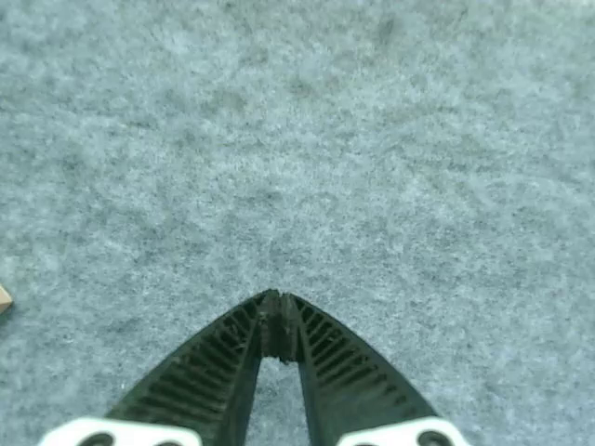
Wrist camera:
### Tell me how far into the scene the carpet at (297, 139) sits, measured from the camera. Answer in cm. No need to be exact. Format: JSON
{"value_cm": 15}

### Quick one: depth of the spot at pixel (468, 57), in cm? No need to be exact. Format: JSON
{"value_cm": 16}

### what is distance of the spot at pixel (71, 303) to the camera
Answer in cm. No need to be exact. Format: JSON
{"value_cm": 14}

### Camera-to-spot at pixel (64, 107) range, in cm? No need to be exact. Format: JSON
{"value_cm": 15}

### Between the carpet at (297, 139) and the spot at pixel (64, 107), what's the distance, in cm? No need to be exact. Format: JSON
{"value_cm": 8}

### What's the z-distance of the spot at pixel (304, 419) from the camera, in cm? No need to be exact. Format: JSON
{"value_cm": 14}

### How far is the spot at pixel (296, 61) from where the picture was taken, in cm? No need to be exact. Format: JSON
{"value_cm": 16}

